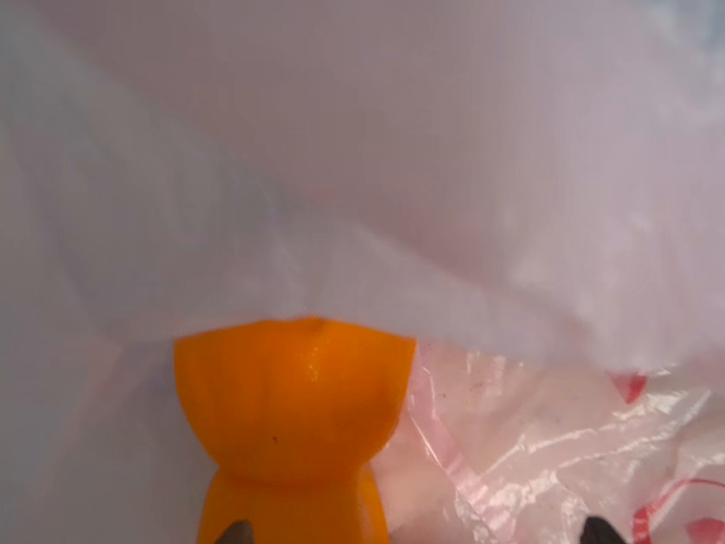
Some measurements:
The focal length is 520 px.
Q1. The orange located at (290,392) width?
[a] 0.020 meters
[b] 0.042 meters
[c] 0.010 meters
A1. [b]

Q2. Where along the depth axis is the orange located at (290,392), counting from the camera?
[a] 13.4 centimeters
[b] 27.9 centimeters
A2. [a]

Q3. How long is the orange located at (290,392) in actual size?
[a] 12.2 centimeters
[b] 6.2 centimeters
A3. [b]

